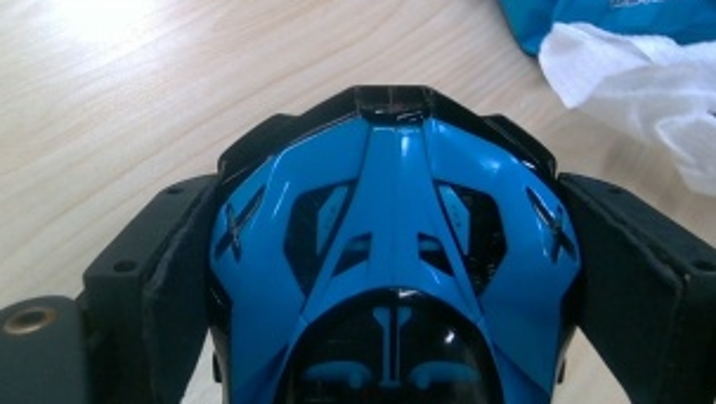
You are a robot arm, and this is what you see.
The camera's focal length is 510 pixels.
- the spot at column 374, row 265 → the blue toy at pixel column 393, row 270 length: 0.3cm.
- the spot at column 320, row 150 → the spot at column 199, row 114 length: 17.3cm.
- the spot at column 178, row 305 → the spot at column 469, row 173 length: 4.8cm.
